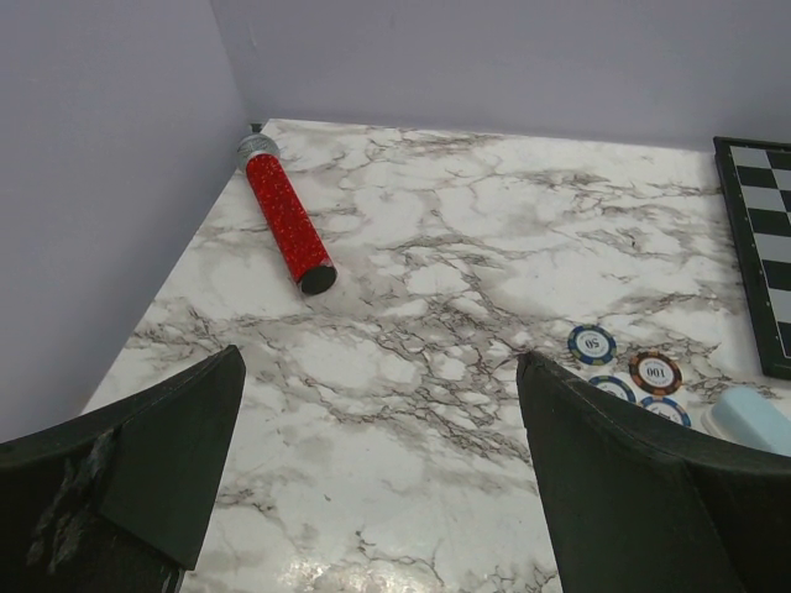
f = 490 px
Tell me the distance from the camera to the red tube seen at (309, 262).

438 millimeters

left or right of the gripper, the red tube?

left

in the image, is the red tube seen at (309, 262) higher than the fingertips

yes

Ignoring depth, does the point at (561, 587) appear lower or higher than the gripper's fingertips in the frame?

lower

